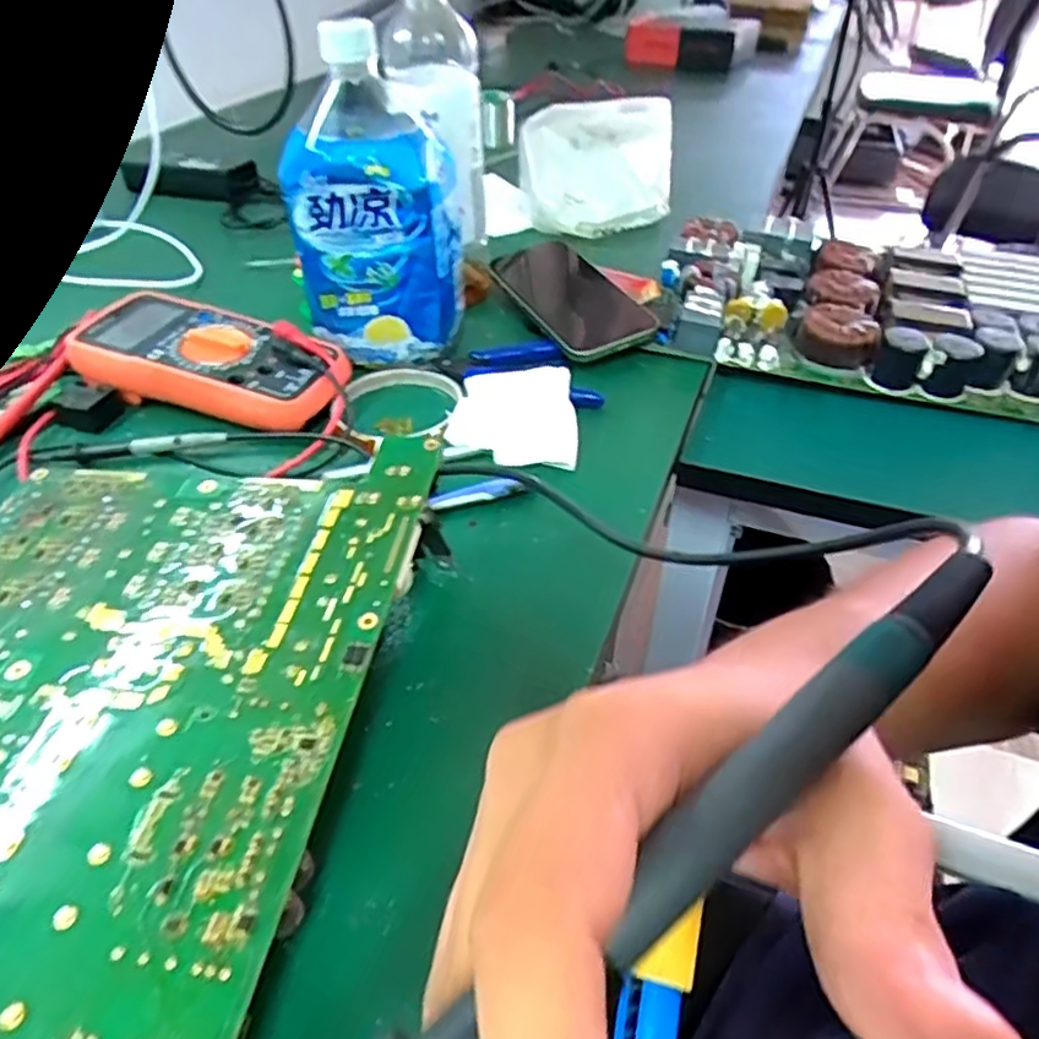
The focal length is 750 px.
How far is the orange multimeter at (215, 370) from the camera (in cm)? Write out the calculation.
Edge pixels: (77, 325), (334, 394)
Physical size ≈ 17.4 cm
Size in the image = √((334 − 77)² + (394 − 325)²) = 266 px
Depth = focal length × physical size / size in the image = 750 × 17.4 / 266 = 49.1 cm
